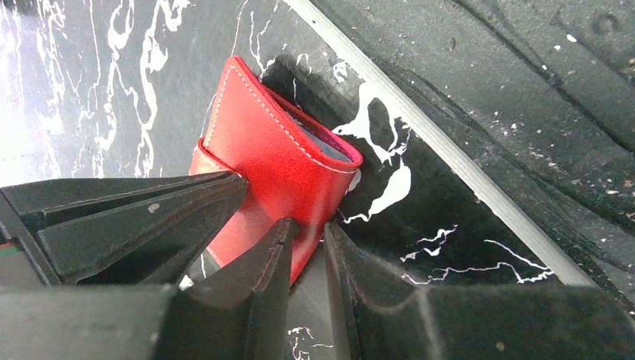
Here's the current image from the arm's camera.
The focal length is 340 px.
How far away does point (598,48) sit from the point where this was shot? 85 mm
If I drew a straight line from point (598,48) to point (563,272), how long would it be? 63 mm
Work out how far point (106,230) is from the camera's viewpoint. 106 mm
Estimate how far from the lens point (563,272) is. 102 mm
